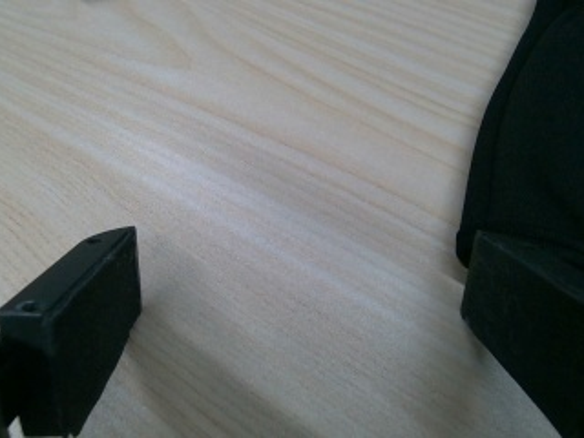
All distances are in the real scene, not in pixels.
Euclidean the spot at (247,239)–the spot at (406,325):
0.048 meters
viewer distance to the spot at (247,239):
0.113 meters
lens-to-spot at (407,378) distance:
0.098 meters
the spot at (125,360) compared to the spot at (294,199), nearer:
the spot at (125,360)
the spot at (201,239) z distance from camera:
0.112 meters
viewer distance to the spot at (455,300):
0.109 meters
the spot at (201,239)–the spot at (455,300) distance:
0.071 meters
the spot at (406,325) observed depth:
0.104 meters
